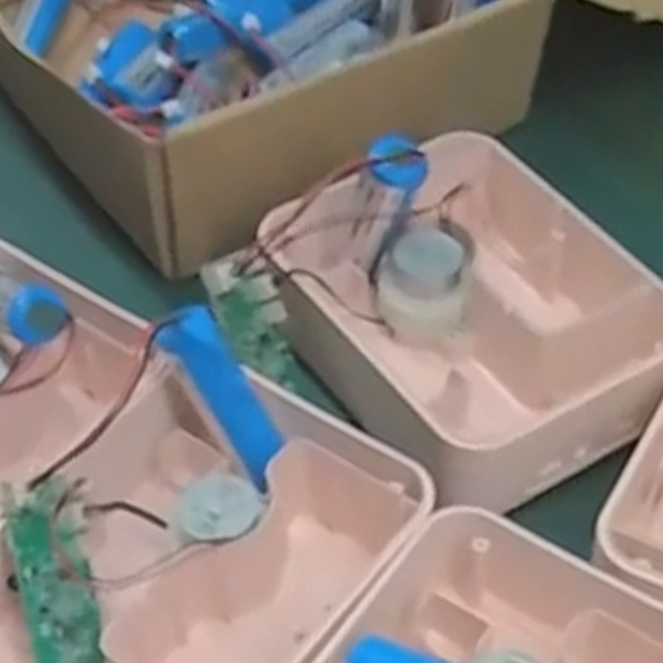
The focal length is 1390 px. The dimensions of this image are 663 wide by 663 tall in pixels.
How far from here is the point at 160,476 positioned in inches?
17.39

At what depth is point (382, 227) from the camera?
18.85 inches

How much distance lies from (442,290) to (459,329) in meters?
0.018

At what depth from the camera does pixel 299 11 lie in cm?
61.2

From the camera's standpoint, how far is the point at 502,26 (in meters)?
0.527

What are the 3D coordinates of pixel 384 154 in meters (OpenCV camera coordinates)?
(0.017, -0.056, 0.451)

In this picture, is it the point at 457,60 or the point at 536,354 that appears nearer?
the point at 536,354

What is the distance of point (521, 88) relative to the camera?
554 millimetres

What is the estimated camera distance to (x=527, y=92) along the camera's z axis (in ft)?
1.834

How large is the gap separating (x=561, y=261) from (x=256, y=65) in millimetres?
179

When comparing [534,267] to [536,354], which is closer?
[536,354]

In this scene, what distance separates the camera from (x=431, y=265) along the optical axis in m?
0.473

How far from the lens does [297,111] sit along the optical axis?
493 mm

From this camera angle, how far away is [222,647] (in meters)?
0.406

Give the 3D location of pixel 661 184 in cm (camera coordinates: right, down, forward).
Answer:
(13.1, -5.8, 56.2)

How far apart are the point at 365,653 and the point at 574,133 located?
0.920 ft

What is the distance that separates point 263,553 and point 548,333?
115 mm

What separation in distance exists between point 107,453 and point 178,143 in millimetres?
112

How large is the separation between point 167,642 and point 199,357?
8.4 cm

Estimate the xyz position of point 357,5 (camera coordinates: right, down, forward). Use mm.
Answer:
(11, -141, 613)
